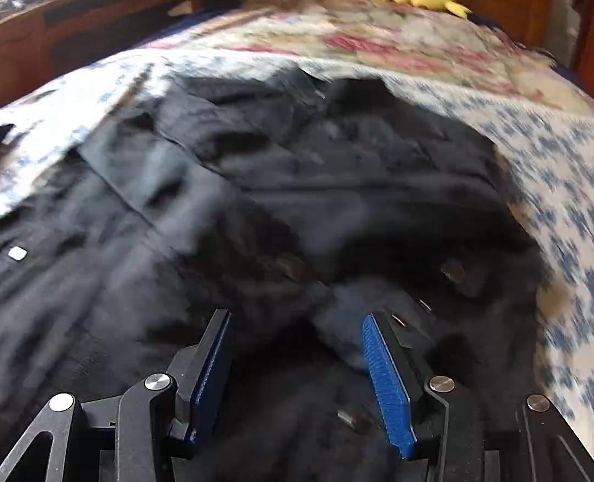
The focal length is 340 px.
(1) Say the depth of the spot at pixel (152,36). Report lengths in centimeters.
Solution: Roughly 87.9 cm.
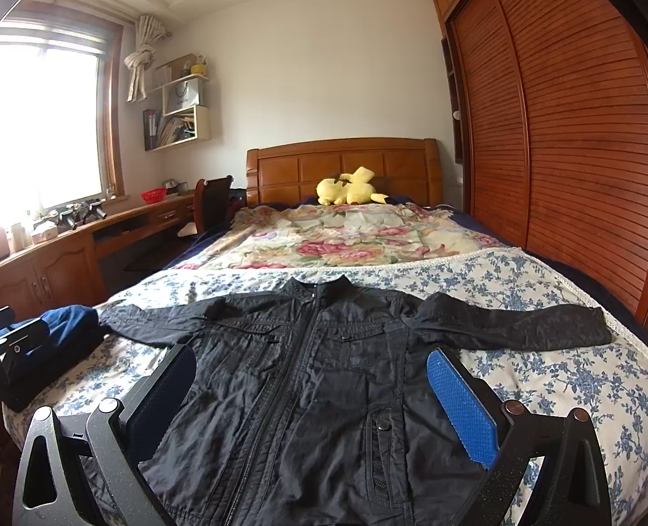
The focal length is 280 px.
(2) Say the depth of the spot at pixel (518,173). Report lengths in centimeters.
Solution: Roughly 94.8 cm.
